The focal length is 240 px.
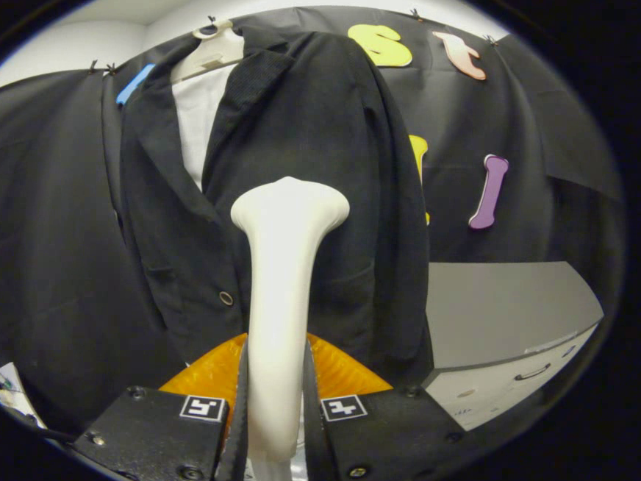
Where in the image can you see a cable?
[59,435]

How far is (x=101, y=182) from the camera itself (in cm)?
58.1

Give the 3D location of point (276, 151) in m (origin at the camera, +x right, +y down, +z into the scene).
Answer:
(-0.045, -0.111, 0.236)

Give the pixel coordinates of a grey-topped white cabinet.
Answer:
(500, 319)

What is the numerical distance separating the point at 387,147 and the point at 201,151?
0.734ft

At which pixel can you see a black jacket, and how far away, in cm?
[273, 142], 23.3 cm

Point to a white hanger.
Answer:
(210, 51)

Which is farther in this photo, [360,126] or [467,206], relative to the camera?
[467,206]

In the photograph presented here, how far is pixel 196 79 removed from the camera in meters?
0.213

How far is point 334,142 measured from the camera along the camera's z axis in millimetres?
233

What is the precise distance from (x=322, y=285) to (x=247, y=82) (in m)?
0.283

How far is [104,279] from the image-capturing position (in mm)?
626

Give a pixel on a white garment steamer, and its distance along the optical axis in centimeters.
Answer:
(284, 282), 12.9 centimeters

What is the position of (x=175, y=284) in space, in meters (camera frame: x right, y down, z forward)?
(-0.217, 0.077, 0.304)

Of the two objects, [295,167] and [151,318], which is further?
[151,318]

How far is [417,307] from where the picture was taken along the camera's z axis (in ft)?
0.914

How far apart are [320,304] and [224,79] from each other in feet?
1.134

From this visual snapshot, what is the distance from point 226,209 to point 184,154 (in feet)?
0.359

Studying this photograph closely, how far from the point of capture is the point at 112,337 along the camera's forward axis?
2.088 feet

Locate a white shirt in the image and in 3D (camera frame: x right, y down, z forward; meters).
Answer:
(197, 117), at (-0.150, -0.186, 0.235)

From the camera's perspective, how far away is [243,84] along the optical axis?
0.656 feet

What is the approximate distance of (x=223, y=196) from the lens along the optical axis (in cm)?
26.2

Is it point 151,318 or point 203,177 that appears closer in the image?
point 203,177
